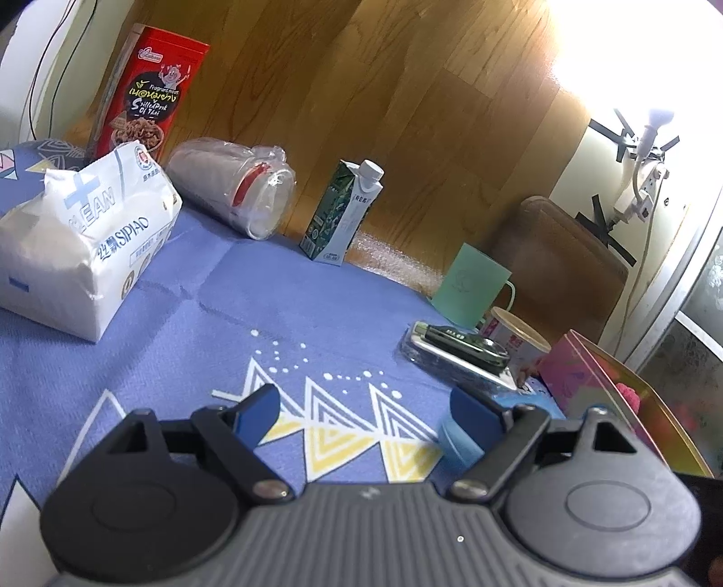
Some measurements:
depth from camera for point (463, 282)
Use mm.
433 mm
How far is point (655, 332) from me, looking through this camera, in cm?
58.3 cm
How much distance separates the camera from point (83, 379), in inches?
4.3 in
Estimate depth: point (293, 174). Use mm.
347 mm
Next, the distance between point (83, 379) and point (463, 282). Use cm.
41.6 cm
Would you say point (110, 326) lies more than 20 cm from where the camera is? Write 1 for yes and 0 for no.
0
